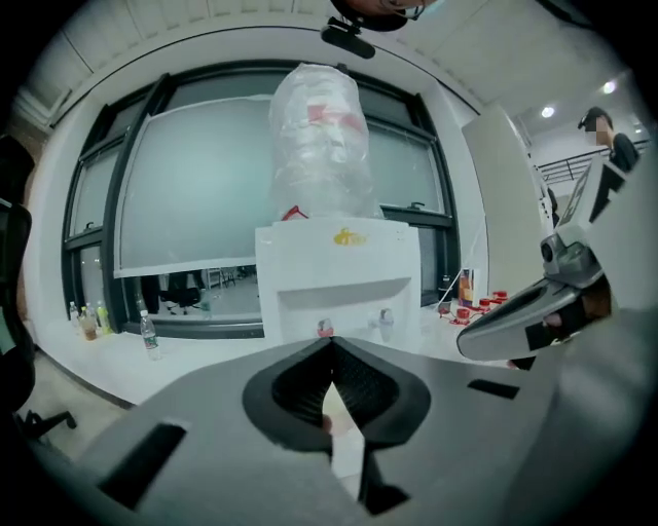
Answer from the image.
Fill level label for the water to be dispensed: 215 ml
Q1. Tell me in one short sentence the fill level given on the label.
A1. The fill level on the label is 215 ml.

Q2. Pick the farther one: point (217, 262) or the wrapped bottle at (316, 139).
A2. Point (217, 262)

Q3. Judge whether point (327, 239) lies more than 0.16 meters away from the camera. Write 1 for yes and 0 for no.
A3. 1

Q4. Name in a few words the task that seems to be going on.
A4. Getting water from a dispenser

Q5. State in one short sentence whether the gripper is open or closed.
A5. The gripper is closed on a white object.

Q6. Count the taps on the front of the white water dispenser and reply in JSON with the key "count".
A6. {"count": 2}

